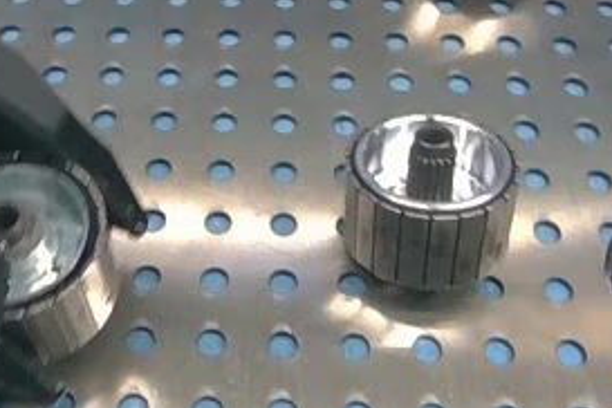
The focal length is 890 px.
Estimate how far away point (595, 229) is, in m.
0.211
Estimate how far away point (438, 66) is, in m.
0.245
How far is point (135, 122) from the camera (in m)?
0.231
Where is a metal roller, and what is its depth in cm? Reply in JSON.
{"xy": [431, 180], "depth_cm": 18.5}
